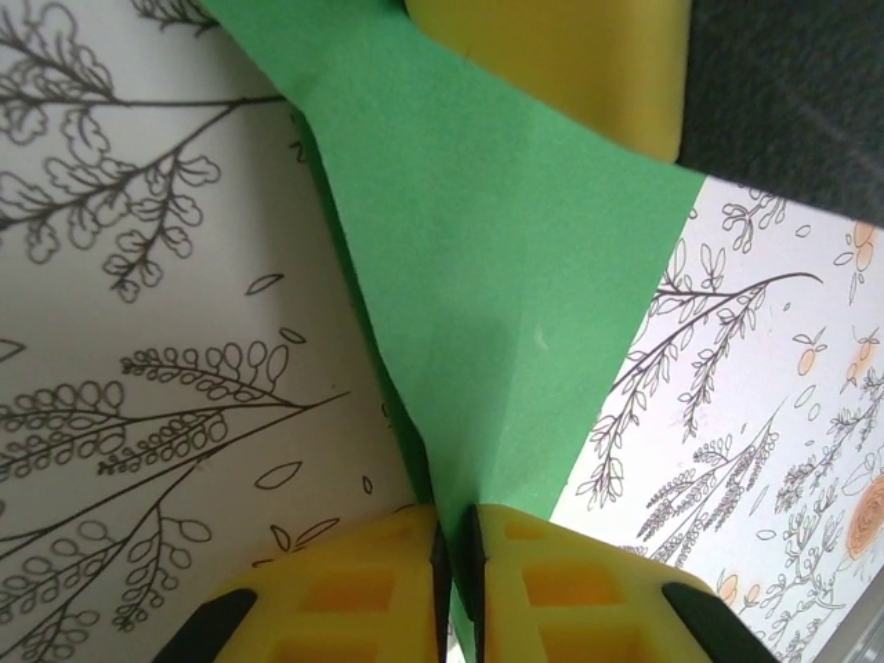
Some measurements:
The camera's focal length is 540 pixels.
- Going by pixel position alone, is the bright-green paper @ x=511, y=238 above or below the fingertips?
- Above.
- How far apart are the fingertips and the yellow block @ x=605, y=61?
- About 0.076 m.
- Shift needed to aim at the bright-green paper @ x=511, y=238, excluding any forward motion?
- Right by 0.008 m; up by 0.048 m.
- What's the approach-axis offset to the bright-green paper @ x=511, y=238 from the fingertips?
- About 0.013 m.
